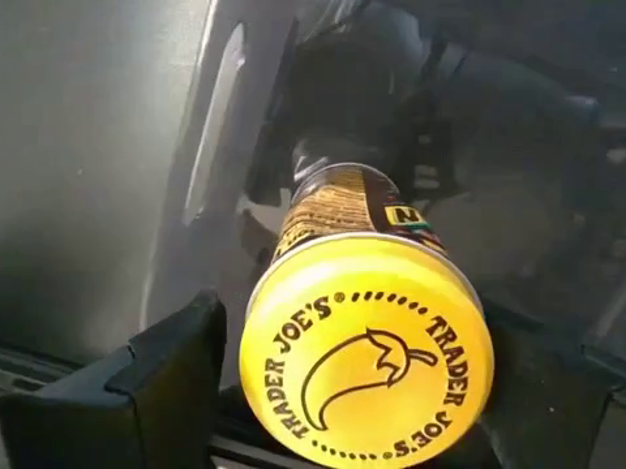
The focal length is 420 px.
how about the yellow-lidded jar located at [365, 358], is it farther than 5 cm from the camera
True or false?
true
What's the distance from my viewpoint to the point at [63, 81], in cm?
17.1
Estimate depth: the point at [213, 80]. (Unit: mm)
170
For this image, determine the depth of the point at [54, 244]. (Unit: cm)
19.8
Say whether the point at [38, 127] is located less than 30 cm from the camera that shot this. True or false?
true
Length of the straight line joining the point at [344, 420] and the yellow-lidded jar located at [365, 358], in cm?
1.4
